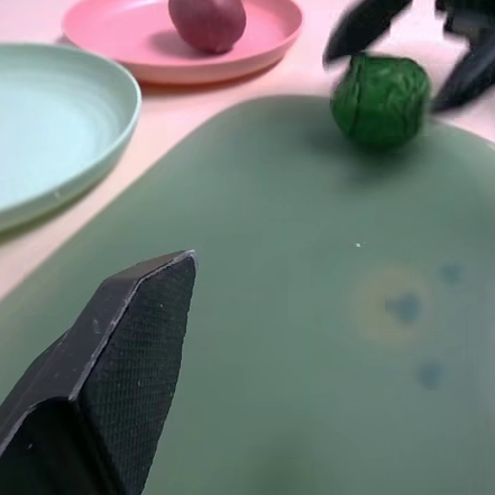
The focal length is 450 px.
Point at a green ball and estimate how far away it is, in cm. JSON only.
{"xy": [379, 101], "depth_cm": 23.8}
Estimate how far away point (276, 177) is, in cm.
24.9
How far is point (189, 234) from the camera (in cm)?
21.6
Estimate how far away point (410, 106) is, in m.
0.24
